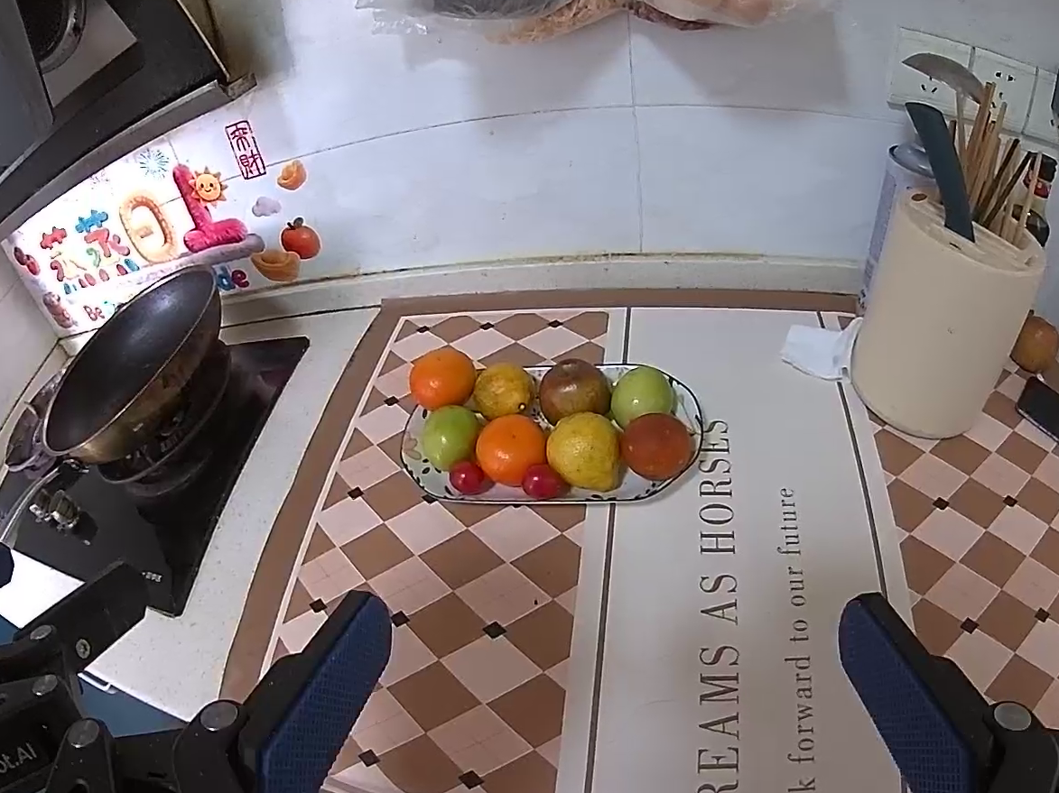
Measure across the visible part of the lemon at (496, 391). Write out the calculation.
Real size ≈ 5.6 cm
Edges: (474, 391), (534, 391)
Size in pixels = 534 − 474 = 60 px
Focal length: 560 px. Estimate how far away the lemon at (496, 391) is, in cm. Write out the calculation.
Distance = focal length × real size / size in pixels = 560 × 5.6 / 60 = 52.3 cm
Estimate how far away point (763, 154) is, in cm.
52.6
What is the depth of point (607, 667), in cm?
38.8
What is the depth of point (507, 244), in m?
0.639
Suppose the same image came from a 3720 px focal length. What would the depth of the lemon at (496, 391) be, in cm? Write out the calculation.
Distance = focal length × real size / size in pixels = 3720 × 5.6 / 60 = 347.2 cm
